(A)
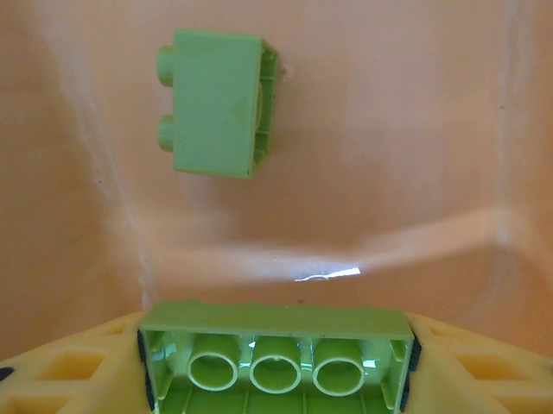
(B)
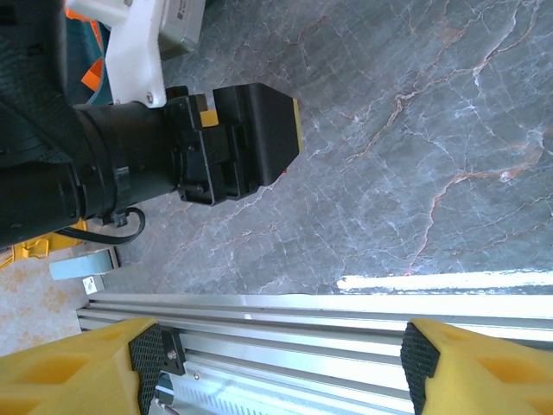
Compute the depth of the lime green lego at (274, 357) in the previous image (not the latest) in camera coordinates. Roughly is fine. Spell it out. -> three inches
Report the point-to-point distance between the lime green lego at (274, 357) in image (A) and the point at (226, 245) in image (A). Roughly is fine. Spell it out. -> two inches
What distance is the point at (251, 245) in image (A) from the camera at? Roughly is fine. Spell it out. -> five inches
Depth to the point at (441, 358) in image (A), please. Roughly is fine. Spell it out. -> three inches
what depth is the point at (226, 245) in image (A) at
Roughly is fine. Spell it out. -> five inches
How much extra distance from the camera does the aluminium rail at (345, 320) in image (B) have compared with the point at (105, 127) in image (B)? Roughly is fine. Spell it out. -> five inches
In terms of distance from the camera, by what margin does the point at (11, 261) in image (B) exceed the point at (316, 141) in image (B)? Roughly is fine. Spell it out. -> eleven inches
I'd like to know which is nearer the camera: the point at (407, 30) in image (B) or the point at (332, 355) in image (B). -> the point at (407, 30) in image (B)
